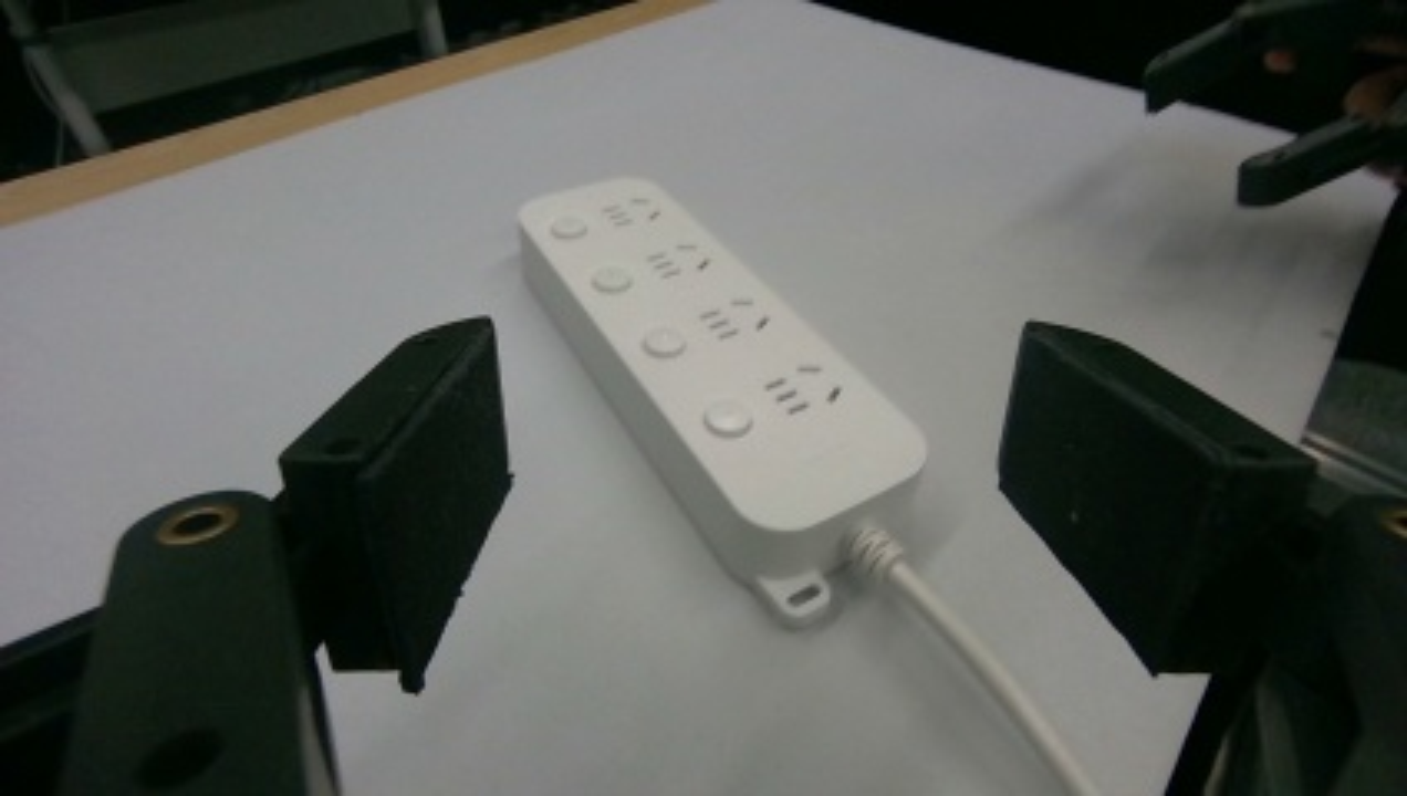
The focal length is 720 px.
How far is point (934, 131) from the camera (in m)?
0.456
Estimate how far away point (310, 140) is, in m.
0.426
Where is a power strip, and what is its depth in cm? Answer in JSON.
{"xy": [784, 452], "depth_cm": 21.7}
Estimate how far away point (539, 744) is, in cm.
18.4
